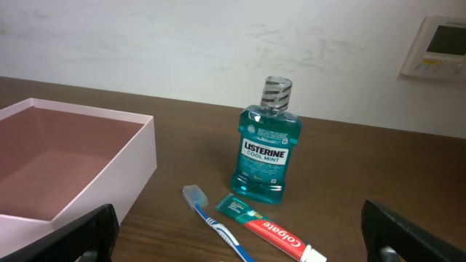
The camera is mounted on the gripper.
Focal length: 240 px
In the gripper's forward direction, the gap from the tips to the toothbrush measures 7 inches.
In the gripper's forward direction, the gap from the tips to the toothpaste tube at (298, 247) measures 4 inches.
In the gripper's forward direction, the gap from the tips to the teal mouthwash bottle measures 7 inches.
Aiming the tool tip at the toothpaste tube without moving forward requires 3 inches to the right and 6 inches down.
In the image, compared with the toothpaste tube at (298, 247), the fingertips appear higher.
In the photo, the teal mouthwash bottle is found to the right of the gripper.
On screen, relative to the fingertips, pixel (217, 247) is lower.
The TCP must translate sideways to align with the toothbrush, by 2 inches to the left.
